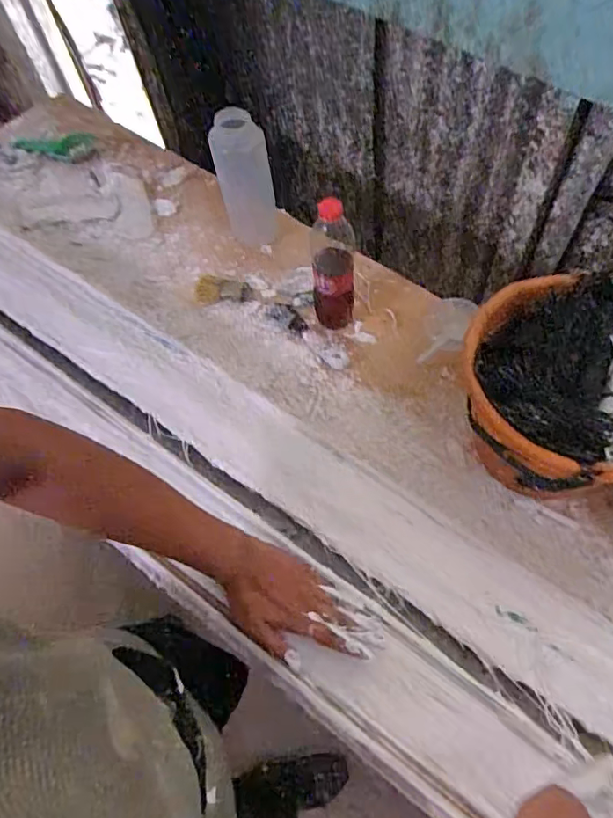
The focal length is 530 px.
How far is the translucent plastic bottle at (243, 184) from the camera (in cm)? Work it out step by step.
Opposite edges: (228, 106), (261, 246)
Real size ≈ 23.7 cm
Size in the image = sqrt((261 - 228)^2 + (246 - 106)^2) = 144 px
Distance from the camera = focal length * real size / size in the image = 530 * 23.7 / 144 = 87.2 cm
